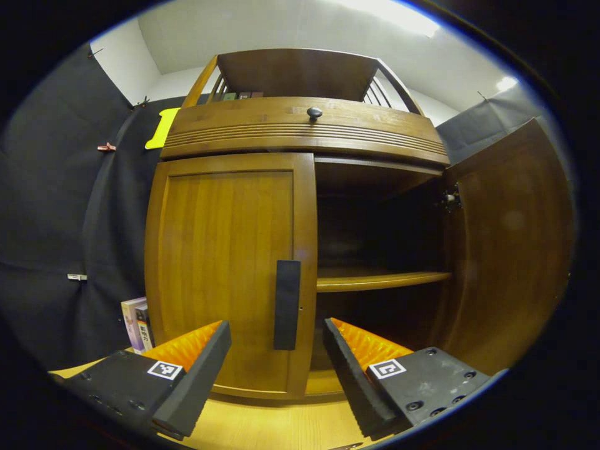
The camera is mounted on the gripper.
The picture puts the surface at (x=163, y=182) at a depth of 27.6 cm.
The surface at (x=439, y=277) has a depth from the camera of 29.7 cm.
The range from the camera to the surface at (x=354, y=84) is 58.6 cm.
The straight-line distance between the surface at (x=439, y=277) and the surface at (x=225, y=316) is 37.8 cm.
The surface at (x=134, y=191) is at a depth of 64.4 cm.
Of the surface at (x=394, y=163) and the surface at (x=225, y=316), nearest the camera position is the surface at (x=225, y=316).
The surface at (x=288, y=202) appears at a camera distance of 28.7 cm.
